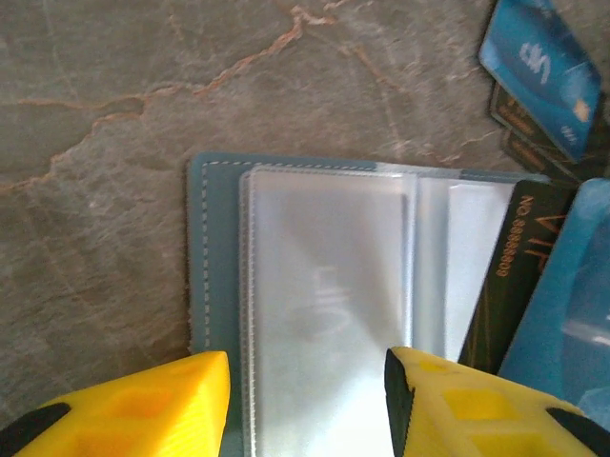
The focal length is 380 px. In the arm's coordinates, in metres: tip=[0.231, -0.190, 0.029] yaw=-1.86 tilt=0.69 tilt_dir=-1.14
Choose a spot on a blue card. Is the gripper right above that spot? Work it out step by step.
Blue card: pixel (530, 51)
Going straight down, the gripper lands at: (284, 355)
Error right in the image ≈ 0.126 m
Error up in the image ≈ 0.110 m
Image right, in the arm's axes = (cos(yaw), sin(yaw)) = (cos(-1.86), sin(-1.86)) = (-0.285, -0.958)
Image up, in the arm's axes = (-sin(yaw), cos(yaw)) = (0.958, -0.285)
Move = error right * image right + error up * image up = 0.126 * (-0.285, -0.958) + 0.110 * (0.958, -0.285) = (0.069, -0.152) m
Target = tip + move = (0.231, -0.190) + (0.069, -0.152) = (0.300, -0.342) m
Length of the move = sqrt(0.069^2 + (-0.152)^2) = 0.167 m
Lined up (within 0.02 m)? 0.167 >= 0.02, so no
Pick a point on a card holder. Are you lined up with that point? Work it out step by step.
Card holder: pixel (363, 262)
Going straight down, the gripper lands at: (284, 355)
Error right in the image ≈ 0.026 m
Error up in the image ≈ 0.024 m
Image right, in the arm's axes = (cos(yaw), sin(yaw)) = (cos(-1.86), sin(-1.86)) = (-0.285, -0.958)
Image up, in the arm's axes = (-sin(yaw), cos(yaw)) = (0.958, -0.285)
Move = error right * image right + error up * image up = 0.026 * (-0.285, -0.958) + 0.024 * (0.958, -0.285) = (0.016, -0.032) m
Target = tip + move = (0.231, -0.190) + (0.016, -0.032) = (0.247, -0.222) m
Length of the move = sqrt(0.016^2 + (-0.032)^2) = 0.036 m
Lined up (within 0.02 m)? 0.036 >= 0.02, so no
